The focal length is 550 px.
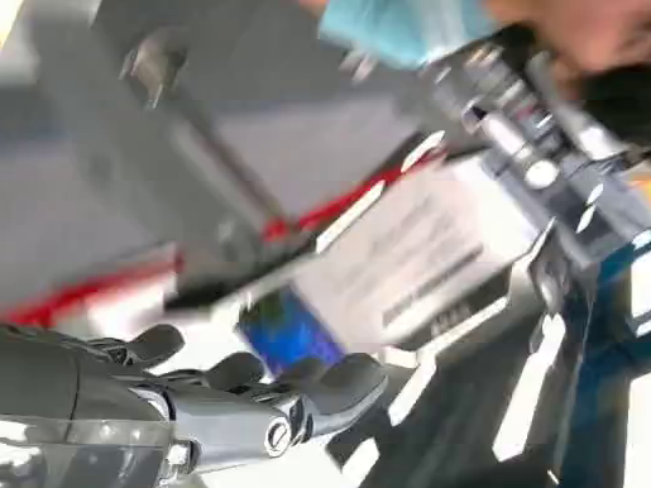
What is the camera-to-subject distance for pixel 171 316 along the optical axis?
1.235m

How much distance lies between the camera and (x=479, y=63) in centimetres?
194.6

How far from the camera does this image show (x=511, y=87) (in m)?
1.903

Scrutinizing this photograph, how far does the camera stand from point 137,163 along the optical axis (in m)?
1.319

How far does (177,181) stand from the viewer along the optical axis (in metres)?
1.355

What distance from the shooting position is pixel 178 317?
47.73 inches
